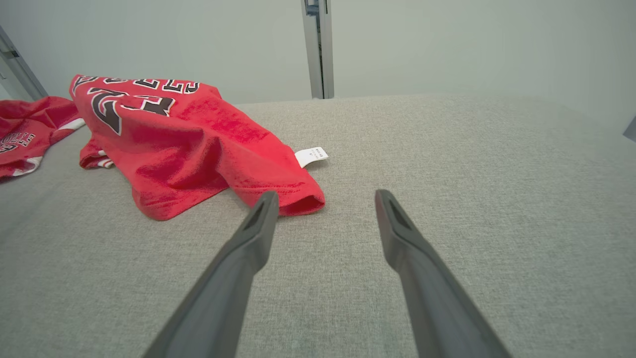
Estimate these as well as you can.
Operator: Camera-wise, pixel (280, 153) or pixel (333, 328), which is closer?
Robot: Pixel (333, 328).
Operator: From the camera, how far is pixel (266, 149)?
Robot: 255 mm.
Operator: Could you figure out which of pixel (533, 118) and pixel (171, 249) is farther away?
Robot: Pixel (533, 118).
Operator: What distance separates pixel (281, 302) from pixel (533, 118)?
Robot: 403 mm.
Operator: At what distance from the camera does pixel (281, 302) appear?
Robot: 166 mm.
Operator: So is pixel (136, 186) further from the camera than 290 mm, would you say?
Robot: No.
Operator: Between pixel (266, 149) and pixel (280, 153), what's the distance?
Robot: 17 mm.
